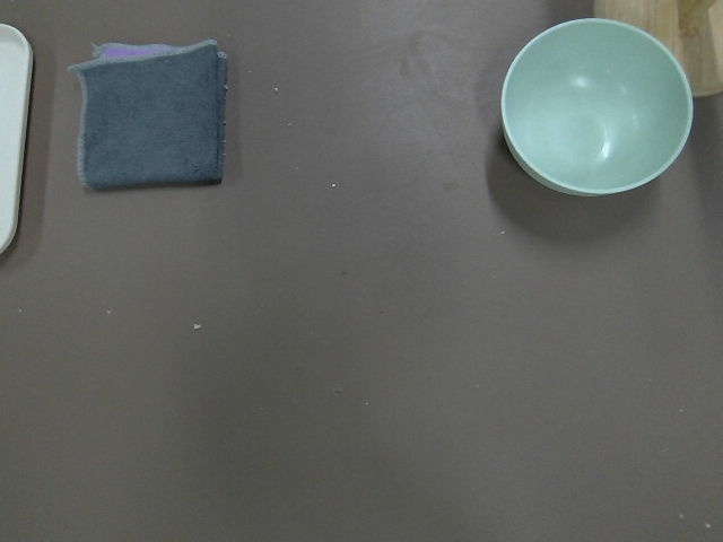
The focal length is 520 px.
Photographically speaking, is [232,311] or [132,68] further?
[132,68]

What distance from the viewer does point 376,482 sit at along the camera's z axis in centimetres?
39.8

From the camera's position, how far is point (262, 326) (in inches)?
16.66

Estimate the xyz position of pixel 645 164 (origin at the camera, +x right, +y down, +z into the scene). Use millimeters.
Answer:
(207, -77, 381)

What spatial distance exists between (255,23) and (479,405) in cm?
37.7

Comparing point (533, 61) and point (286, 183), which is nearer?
point (533, 61)

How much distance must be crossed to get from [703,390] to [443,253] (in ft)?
0.716

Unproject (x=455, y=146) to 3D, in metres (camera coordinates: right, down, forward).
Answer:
(0.077, -0.102, 0.432)

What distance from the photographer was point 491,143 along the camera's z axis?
43.0 centimetres

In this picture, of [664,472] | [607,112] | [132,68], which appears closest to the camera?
[664,472]

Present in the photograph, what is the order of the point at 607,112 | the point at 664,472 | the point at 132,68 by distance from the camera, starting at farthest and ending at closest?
1. the point at 132,68
2. the point at 607,112
3. the point at 664,472

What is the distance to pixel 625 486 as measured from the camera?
15.13 inches

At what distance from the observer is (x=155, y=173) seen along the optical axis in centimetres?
44.0

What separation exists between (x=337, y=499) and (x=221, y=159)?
29.1 cm

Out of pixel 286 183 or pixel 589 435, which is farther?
pixel 286 183

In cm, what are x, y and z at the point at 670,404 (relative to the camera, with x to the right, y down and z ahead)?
(23.0, 10.2, 39.0)

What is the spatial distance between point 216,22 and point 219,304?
253 mm

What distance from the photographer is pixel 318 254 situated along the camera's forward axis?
42.8cm

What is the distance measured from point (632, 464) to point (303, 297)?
279 millimetres

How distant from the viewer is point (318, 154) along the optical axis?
1.446ft

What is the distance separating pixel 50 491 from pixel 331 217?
31.6 cm

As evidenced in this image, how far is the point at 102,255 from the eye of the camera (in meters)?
0.442

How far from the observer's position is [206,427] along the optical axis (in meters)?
0.415
